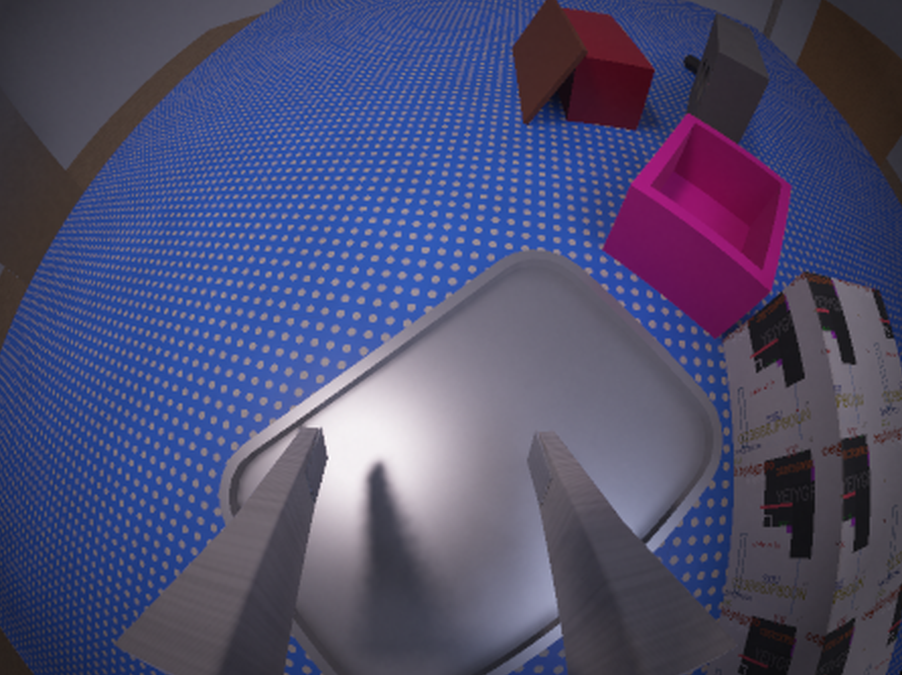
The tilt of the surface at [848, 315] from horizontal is 0°.
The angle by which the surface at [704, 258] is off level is 90°.
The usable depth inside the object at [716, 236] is 48mm.
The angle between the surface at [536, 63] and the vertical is 29°.
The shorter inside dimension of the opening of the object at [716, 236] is 74mm.
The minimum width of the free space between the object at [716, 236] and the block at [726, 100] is 18mm.
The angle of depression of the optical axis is 67°.
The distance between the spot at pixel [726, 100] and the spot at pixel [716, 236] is 134mm.
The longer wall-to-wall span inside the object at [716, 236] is 98mm.
